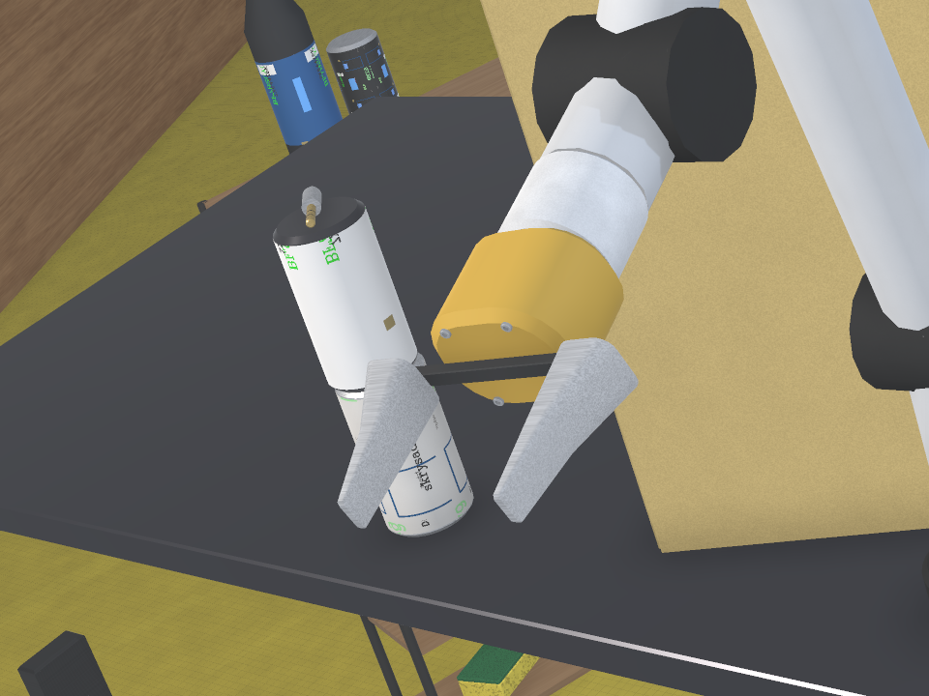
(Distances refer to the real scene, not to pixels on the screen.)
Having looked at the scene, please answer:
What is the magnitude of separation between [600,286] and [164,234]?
427.4cm

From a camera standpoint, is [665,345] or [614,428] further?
[614,428]

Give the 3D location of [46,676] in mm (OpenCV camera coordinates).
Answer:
(-569, 448, 3098)

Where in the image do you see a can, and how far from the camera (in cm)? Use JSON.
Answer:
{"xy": [344, 291], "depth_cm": 152.4}

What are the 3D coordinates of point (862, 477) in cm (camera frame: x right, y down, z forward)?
(24.7, 8.0, 141.3)

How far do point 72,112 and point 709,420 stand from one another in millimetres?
4231

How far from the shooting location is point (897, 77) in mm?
1146

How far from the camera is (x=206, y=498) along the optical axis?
1775 mm

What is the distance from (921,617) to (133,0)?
4.751m

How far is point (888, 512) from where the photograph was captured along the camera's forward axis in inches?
55.91

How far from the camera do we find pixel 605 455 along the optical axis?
1.634 metres

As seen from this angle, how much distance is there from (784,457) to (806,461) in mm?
14

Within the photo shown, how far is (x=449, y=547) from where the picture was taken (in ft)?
5.202

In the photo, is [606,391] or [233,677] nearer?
[606,391]

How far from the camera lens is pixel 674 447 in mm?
1445

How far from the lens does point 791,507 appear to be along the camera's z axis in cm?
144.0

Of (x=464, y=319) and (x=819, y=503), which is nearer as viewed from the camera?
(x=464, y=319)

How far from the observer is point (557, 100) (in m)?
1.063
